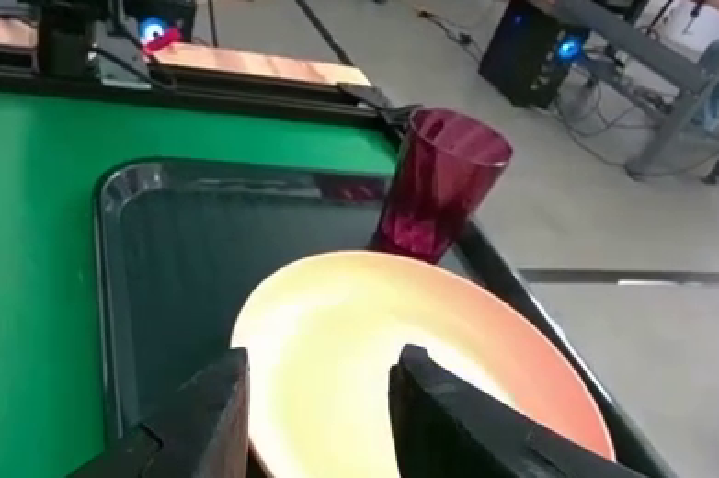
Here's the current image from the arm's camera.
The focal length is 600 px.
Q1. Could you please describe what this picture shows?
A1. A robot gripper's black fingers are at a pale yellow and orange plate on a dark tray, with a dark red translucent cup behind it, a green table surface beneath, and a computer and cables on the floor in the background.

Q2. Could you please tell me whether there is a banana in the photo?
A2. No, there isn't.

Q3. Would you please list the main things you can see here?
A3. Plate, cup, tray, gripper fingers, computer, cables

Q4. How far ahead of the fingertips is the plate seen at (339, 394), measured along the gripper's pointing direction, in centimeters?
A4. 24.7cm.

